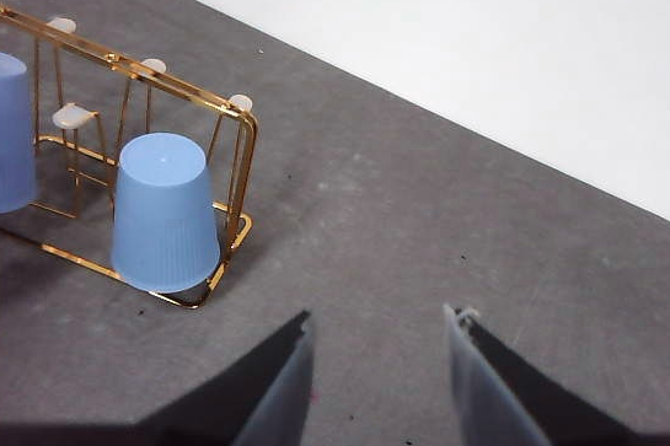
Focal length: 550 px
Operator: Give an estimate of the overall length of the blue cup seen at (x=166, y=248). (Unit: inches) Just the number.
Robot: 4.9
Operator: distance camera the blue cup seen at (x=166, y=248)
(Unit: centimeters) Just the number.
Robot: 40.8
